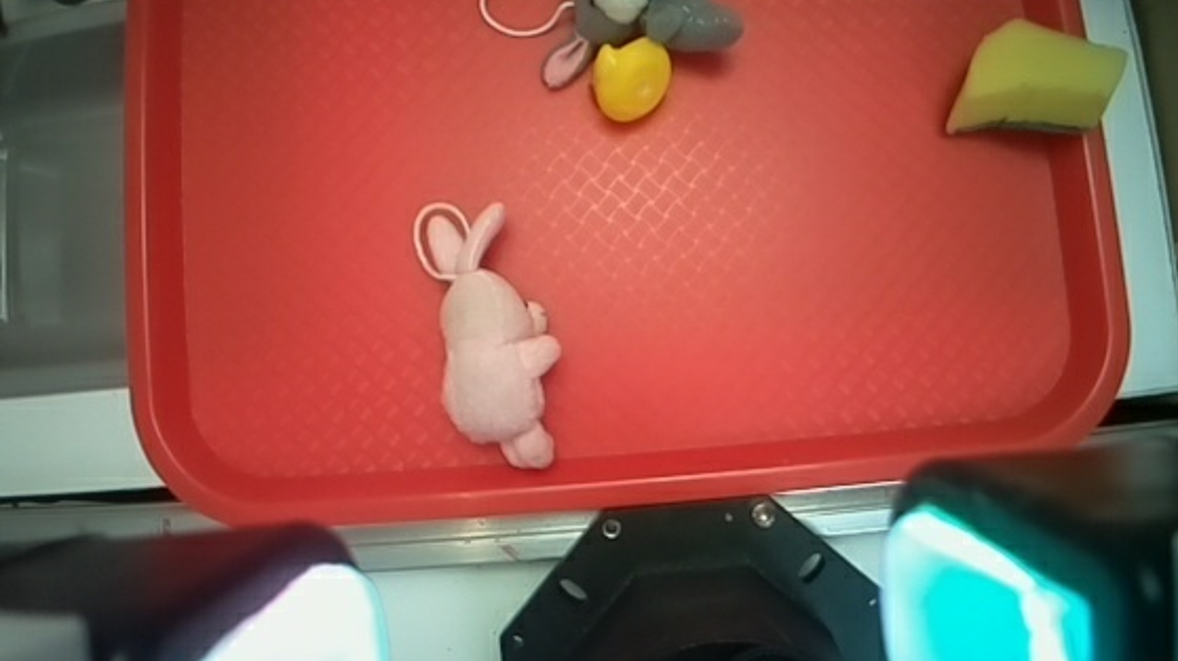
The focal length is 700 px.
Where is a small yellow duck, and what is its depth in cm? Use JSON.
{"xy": [628, 79], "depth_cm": 28.1}
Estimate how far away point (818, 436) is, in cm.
28.8
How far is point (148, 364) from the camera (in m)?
0.27
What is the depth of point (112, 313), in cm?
29.4
